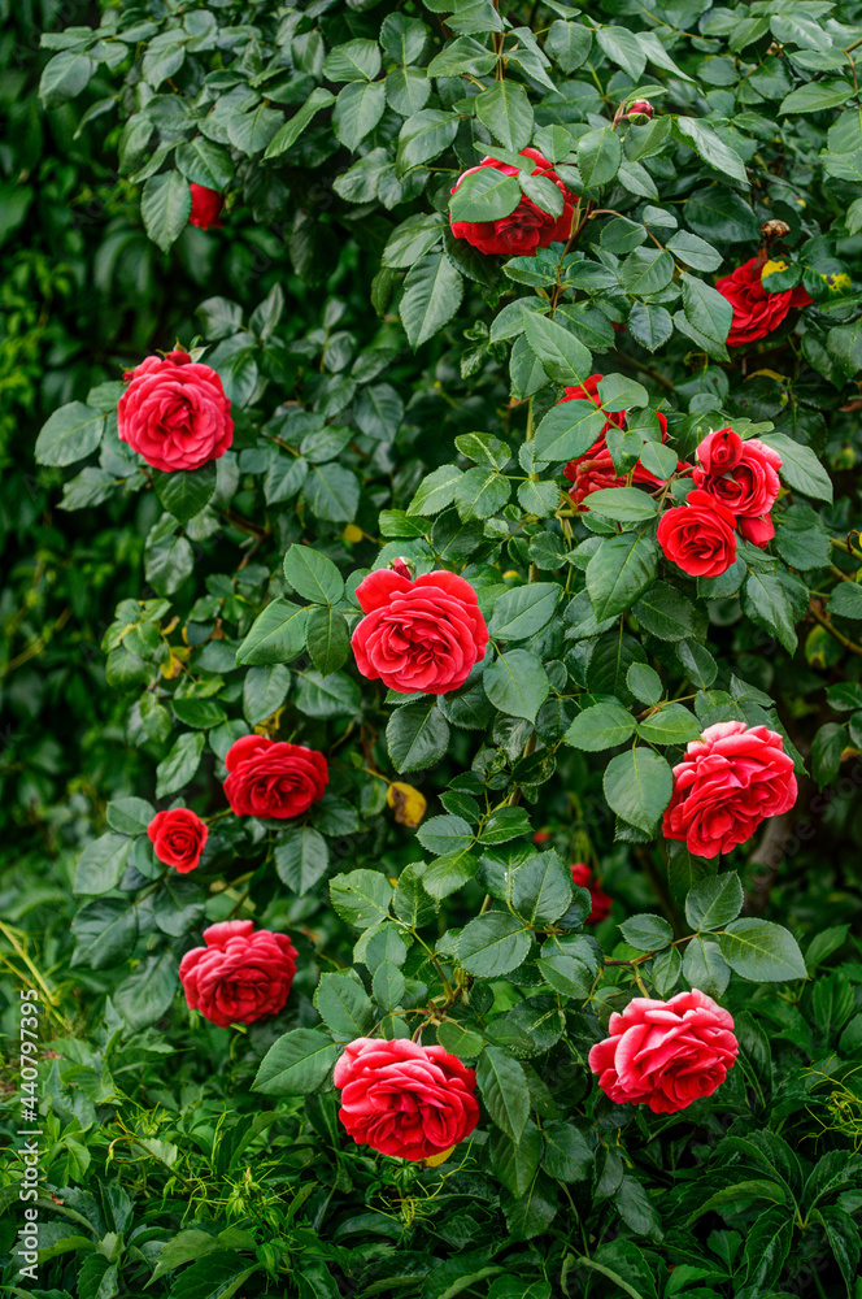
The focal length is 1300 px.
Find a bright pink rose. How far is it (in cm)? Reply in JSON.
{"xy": [665, 1052], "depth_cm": 68.8}
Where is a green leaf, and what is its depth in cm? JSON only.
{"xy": [430, 298], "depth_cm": 82.5}
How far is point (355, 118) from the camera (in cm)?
84.5
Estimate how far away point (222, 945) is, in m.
0.932
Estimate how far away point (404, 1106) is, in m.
0.685
